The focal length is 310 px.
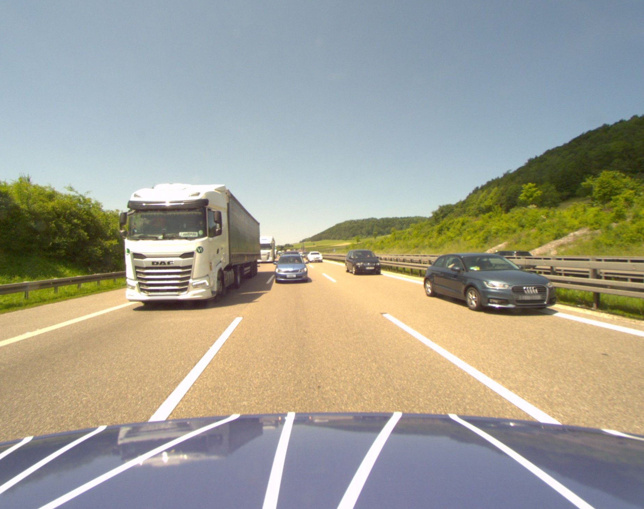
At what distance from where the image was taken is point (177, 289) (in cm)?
836

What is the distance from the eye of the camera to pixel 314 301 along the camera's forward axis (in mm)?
10583

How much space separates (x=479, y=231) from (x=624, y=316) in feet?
200

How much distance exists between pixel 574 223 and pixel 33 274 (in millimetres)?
54374

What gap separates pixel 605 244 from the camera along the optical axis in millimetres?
33599

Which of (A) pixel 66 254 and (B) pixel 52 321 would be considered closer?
(B) pixel 52 321

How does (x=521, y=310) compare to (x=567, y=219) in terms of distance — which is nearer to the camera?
(x=521, y=310)

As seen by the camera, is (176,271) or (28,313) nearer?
(176,271)

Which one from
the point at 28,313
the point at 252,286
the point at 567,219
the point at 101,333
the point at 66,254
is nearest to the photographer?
the point at 101,333

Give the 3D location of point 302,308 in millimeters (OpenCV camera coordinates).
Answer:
(-613, 1592, 9155)

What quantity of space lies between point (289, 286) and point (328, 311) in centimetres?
682

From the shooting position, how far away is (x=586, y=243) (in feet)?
117

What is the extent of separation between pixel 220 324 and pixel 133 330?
1932mm

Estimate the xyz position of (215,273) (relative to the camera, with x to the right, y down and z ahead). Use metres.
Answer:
(-3.30, 0.59, 9.38)

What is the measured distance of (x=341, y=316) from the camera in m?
8.12

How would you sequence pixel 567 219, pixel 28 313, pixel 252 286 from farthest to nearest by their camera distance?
1. pixel 567 219
2. pixel 252 286
3. pixel 28 313

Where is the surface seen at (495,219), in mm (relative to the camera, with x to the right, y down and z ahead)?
(31835, -6519, 62098)

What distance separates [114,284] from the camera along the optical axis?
48.9ft

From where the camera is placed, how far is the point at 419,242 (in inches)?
3156

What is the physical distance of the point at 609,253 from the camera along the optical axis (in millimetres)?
31857

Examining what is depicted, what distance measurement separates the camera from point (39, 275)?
1370 cm

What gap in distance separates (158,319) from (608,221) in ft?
148

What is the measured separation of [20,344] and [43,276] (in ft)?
37.1
